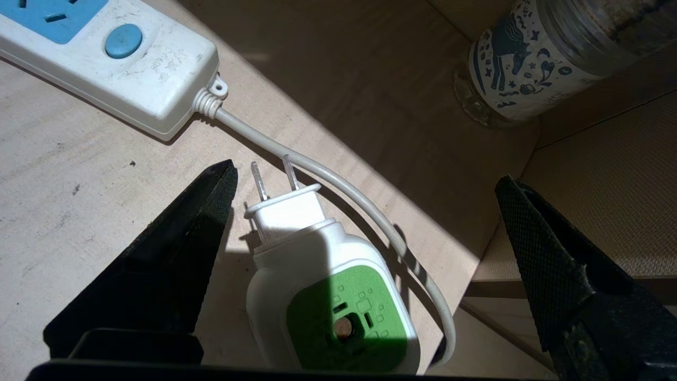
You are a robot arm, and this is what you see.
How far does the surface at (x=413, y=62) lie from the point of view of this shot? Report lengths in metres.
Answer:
0.263 m
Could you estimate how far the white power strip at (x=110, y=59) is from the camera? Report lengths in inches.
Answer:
6.3 in
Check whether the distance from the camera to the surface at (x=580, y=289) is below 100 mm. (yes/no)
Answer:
yes
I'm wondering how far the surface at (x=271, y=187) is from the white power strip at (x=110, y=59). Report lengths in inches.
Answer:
3.9 in
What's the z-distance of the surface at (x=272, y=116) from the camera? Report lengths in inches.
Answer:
8.4 in
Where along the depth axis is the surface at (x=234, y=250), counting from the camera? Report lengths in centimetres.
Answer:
18.4 cm
